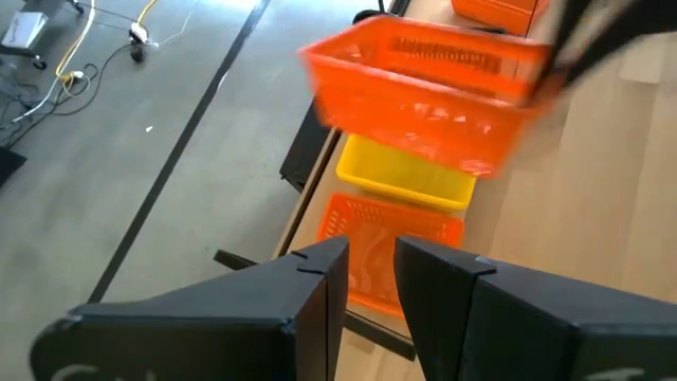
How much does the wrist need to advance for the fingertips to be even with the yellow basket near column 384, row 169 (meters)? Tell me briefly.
About 0.340 metres along the axis.
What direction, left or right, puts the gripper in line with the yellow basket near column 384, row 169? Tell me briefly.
Going by the photo, right.
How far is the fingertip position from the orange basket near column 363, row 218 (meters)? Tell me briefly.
Close to 0.324 metres.
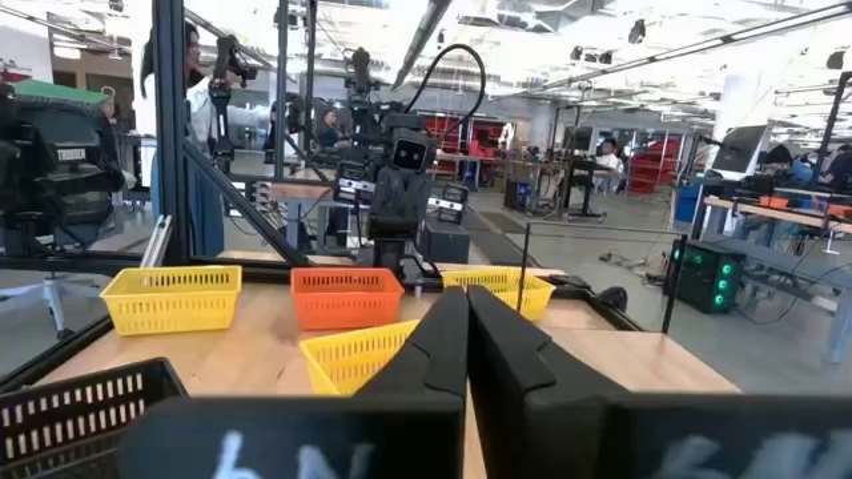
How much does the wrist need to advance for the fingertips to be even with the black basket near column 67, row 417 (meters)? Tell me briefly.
About 0.178 metres along the axis.
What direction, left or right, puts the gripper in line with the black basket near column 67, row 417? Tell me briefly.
Going by the photo, left.
